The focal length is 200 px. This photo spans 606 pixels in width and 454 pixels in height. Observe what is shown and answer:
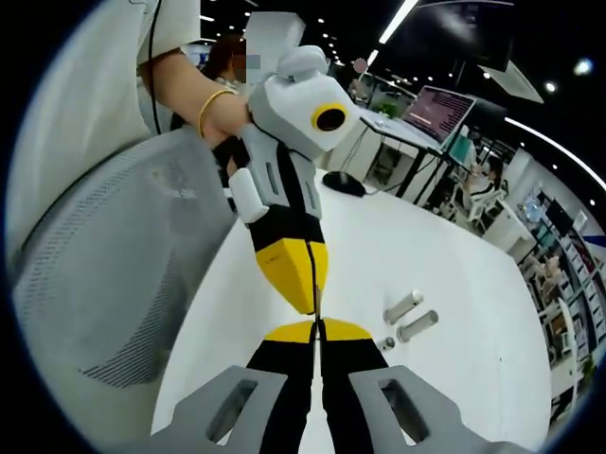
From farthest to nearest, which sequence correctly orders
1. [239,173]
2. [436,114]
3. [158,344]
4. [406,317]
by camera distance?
[436,114] → [406,317] → [158,344] → [239,173]

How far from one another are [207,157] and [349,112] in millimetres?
205

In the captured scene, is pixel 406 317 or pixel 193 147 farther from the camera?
pixel 406 317

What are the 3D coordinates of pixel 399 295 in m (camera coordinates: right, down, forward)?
(0.137, 0.103, 0.288)

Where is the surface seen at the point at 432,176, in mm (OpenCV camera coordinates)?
(1147, -529, 1636)

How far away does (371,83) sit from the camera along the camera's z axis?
3557 millimetres

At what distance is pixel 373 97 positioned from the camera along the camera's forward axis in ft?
11.732

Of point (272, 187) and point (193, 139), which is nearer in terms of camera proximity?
point (272, 187)

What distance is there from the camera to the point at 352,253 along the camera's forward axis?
12.85 inches

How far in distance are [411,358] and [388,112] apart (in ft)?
9.866

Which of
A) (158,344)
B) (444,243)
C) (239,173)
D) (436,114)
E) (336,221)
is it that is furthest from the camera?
(436,114)

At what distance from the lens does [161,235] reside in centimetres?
19.4

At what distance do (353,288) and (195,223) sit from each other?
24.1 cm

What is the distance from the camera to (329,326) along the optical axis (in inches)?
3.89

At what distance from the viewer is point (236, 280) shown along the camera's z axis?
0.752 ft

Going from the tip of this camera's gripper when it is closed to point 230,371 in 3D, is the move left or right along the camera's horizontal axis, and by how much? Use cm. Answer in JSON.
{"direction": "left", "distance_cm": 3.2}

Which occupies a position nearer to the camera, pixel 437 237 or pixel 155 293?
pixel 155 293

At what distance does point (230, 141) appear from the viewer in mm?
143

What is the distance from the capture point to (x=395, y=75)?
3262mm

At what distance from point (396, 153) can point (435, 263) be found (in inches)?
79.34

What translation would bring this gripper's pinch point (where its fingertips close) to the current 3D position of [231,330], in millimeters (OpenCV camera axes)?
(-91, 45, 58)

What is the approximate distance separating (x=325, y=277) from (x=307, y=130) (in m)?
0.106

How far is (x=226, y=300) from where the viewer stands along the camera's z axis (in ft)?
0.678

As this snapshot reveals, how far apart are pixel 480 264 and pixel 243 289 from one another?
2.112ft

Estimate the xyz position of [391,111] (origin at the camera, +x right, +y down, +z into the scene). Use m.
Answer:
(1.135, -1.739, 2.364)

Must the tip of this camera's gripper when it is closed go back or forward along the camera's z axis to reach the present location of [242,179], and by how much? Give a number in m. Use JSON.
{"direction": "back", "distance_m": 0.018}

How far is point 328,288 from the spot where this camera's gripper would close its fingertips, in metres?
0.139
